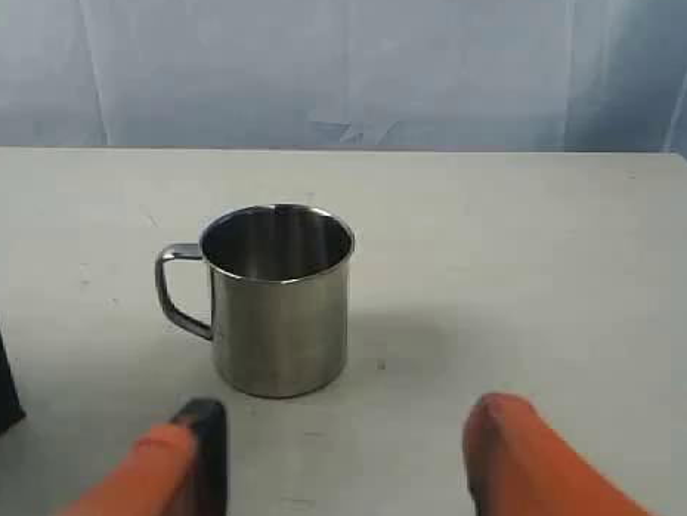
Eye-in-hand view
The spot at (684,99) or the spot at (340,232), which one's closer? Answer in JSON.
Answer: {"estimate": "spot at (340,232)"}
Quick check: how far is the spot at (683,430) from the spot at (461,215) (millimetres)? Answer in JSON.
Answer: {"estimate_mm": 246}
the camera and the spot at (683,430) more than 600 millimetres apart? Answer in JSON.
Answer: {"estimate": false}
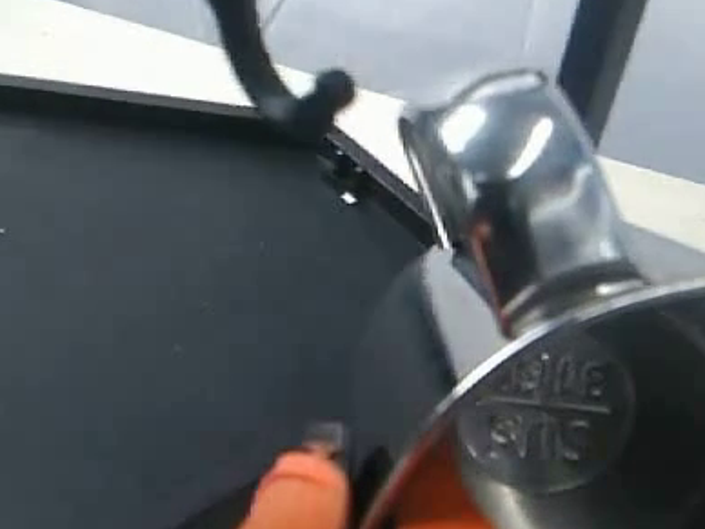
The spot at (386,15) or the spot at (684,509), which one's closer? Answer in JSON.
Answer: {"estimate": "spot at (684,509)"}
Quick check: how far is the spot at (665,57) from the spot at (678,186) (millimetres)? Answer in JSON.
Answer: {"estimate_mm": 92}
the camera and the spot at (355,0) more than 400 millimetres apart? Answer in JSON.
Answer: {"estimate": true}
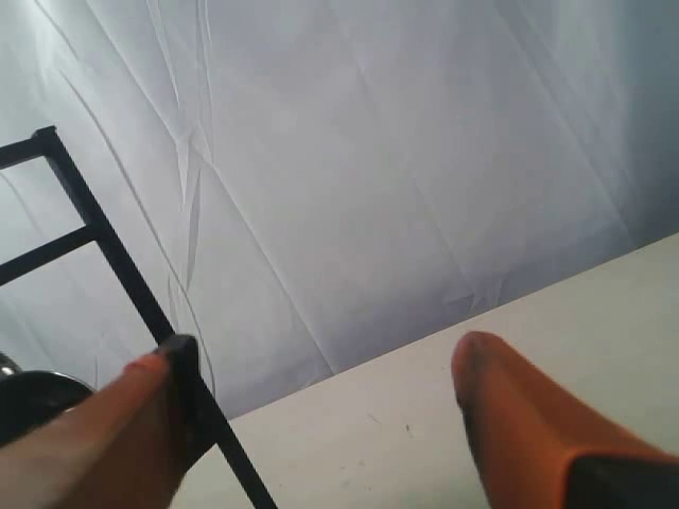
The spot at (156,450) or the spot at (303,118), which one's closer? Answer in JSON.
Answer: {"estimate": "spot at (156,450)"}
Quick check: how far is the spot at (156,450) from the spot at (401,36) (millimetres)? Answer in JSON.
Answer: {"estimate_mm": 648}
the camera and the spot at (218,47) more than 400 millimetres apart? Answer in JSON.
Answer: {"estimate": true}
